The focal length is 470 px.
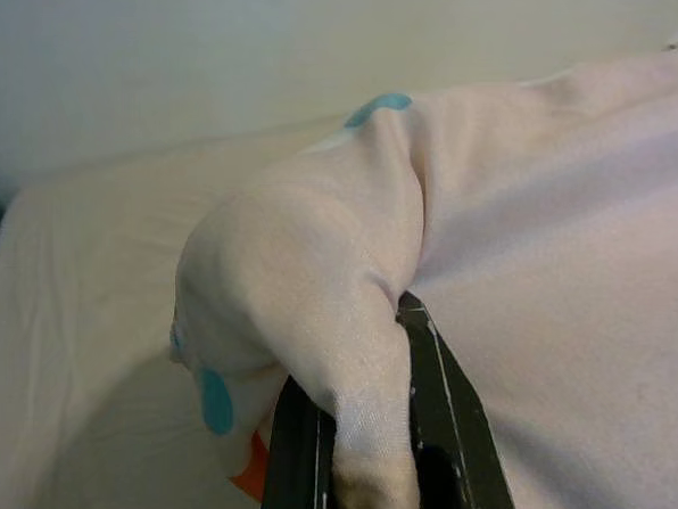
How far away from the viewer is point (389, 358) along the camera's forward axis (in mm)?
71

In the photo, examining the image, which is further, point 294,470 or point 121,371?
point 121,371

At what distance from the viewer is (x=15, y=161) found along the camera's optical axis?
814 millimetres

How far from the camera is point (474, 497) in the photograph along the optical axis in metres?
0.060

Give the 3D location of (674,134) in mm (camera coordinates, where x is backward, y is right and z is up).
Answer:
(-131, 95, 34)

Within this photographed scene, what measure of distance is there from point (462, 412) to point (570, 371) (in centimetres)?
4.4

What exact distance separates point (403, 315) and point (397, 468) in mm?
28

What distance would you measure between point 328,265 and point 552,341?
0.203ft

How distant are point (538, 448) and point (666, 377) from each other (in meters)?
0.037

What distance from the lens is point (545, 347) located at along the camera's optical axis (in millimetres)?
106

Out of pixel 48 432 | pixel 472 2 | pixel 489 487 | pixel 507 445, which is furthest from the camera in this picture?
pixel 472 2

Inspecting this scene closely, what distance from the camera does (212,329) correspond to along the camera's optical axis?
0.309 feet

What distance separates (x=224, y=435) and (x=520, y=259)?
0.089 metres

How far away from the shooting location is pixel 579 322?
0.363 ft

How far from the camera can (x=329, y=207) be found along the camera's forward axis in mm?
93

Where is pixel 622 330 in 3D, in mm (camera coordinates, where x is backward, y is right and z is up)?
(-109, 67, -18)

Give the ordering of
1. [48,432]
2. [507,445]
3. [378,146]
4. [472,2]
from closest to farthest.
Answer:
[507,445] < [378,146] < [48,432] < [472,2]

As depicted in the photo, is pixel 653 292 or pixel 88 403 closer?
pixel 653 292

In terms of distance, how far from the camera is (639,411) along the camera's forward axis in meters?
0.092

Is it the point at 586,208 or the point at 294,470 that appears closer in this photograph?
the point at 294,470

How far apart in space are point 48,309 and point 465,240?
0.600 m

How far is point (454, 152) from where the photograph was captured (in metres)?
0.125

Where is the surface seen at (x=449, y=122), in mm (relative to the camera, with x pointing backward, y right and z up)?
(-129, 31, 37)
